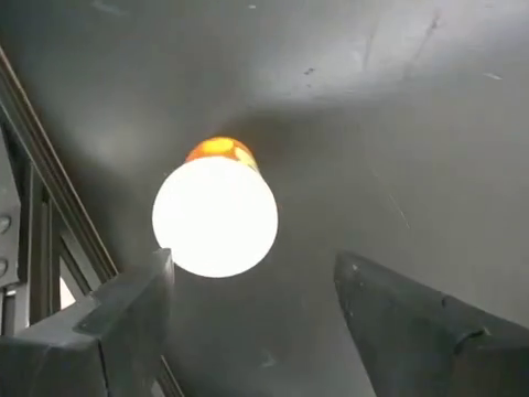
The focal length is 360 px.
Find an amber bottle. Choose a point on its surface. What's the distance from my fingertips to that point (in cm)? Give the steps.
Where the fingertips would meet: pixel (256, 264), depth ≈ 11.0 cm
Amber bottle: pixel (215, 215), depth ≈ 13.1 cm
Ahead = object depth - fingertip depth = 13.1 - 11.0 = 2.1 cm
Right of the fingertips ≈ -1.3 cm
Down from the fingertips ≈ -1.4 cm
Straight-line distance = √(ahead² + right² + down²) = √(2.1² + (-1.3)² + (-1.4)²) = 2.8 cm
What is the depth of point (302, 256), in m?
0.216
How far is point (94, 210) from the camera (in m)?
0.203
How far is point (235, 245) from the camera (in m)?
0.134
